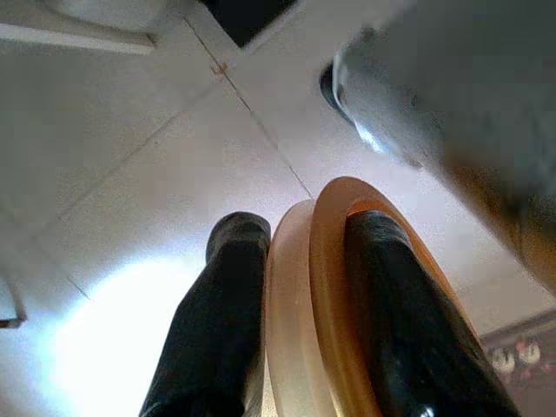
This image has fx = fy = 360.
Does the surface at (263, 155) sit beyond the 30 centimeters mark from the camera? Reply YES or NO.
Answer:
YES
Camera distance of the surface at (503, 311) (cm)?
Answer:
The depth of the surface at (503, 311) is 64.8 centimeters.
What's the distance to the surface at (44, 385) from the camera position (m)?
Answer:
From the viewpoint of this photo, the surface at (44, 385) is 0.891 meters away.
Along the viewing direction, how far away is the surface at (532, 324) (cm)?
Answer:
The camera sees the surface at (532, 324) at a depth of 64.7 centimeters.
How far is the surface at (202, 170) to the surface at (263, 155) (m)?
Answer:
The real-world distance between the surface at (202, 170) and the surface at (263, 155) is approximately 0.117 meters.
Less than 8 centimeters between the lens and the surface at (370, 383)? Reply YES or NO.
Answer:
YES
